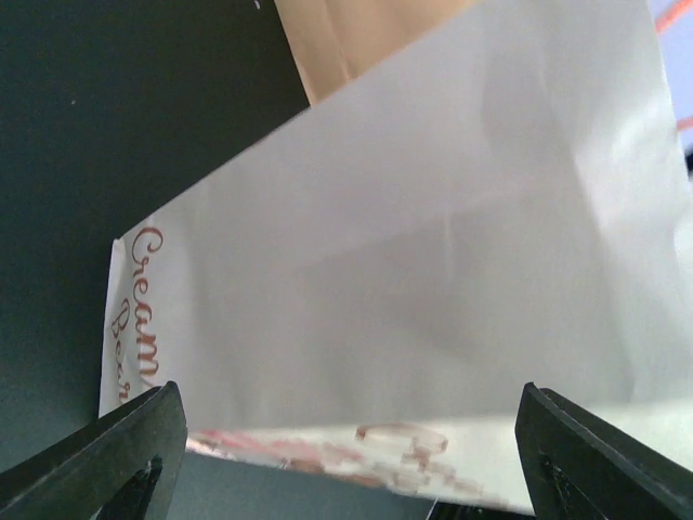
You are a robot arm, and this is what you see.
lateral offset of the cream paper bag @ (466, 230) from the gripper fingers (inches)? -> 1.3 inches right.
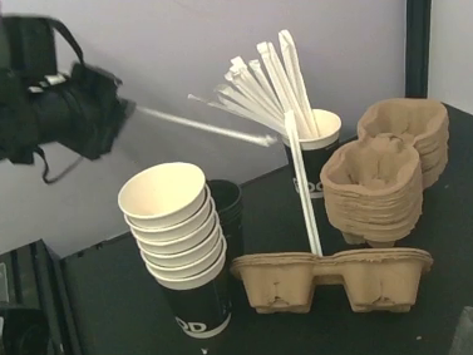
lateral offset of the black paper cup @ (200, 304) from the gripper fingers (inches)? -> 0.9 inches left.
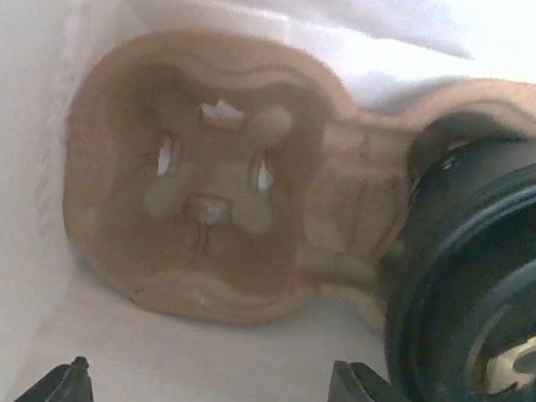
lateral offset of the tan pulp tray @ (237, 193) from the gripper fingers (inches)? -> 0.5 inches right.
